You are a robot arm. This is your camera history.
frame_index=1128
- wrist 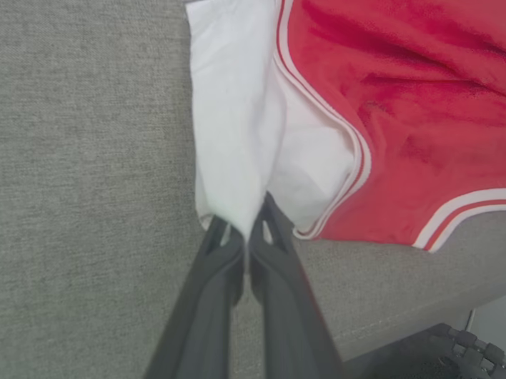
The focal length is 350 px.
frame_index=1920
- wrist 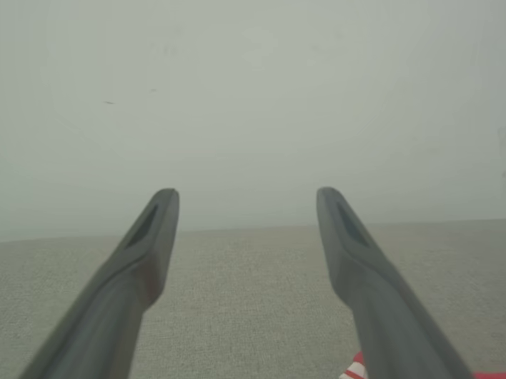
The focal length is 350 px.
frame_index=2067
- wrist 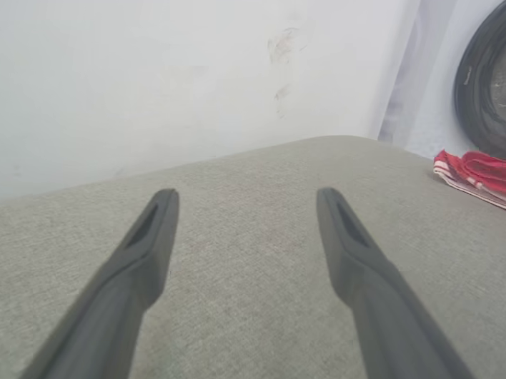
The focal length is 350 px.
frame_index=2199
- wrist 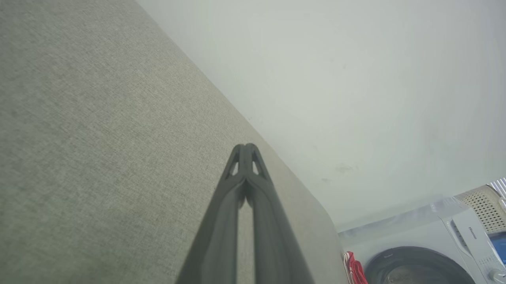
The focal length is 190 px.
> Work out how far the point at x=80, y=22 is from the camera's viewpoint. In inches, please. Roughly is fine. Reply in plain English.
The estimated depth of the point at x=80, y=22 from the camera is 6 in.
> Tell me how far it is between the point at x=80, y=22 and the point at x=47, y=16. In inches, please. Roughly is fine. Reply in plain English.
In the real scene, the point at x=80, y=22 and the point at x=47, y=16 are separated by 1 in, point to point.
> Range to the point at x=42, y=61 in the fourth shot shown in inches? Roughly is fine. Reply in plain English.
In camera coordinates, the point at x=42, y=61 in the fourth shot shown has a depth of 5 in.
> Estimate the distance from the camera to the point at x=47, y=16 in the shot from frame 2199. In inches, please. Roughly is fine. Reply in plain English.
The range from the camera to the point at x=47, y=16 in the shot from frame 2199 is 5 in.
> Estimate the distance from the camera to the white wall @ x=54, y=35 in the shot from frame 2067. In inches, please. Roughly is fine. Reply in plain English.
Relative to the camera, the white wall @ x=54, y=35 in the shot from frame 2067 sits at a depth of 16 in.
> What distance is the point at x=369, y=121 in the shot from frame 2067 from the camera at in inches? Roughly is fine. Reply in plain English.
The point at x=369, y=121 in the shot from frame 2067 sits 39 in from the camera.
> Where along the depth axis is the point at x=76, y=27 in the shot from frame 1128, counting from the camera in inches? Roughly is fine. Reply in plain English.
The point at x=76, y=27 in the shot from frame 1128 appears at a camera distance of 6 in.
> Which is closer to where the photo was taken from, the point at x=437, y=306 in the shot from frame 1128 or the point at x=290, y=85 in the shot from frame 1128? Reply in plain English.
Measured from the camera, the closer of the point at x=437, y=306 in the shot from frame 1128 and the point at x=290, y=85 in the shot from frame 1128 is the point at x=290, y=85 in the shot from frame 1128.
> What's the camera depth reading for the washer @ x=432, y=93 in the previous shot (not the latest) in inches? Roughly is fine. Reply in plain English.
Along the camera's viewing axis, the washer @ x=432, y=93 in the previous shot (not the latest) is 33 in out.
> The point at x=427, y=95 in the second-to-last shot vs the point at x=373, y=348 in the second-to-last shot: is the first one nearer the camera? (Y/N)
N
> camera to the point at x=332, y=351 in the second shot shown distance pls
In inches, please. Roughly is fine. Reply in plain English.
The estimated depth of the point at x=332, y=351 in the second shot shown from the camera is 12 in.
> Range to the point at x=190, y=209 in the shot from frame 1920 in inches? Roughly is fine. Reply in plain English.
The point at x=190, y=209 in the shot from frame 1920 lies at roughly 27 in from the camera.
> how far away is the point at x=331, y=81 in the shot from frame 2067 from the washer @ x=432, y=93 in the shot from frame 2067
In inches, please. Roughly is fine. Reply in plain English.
distance from the washer @ x=432, y=93 in the shot from frame 2067 to the point at x=331, y=81 in the shot from frame 2067 is roughly 10 in
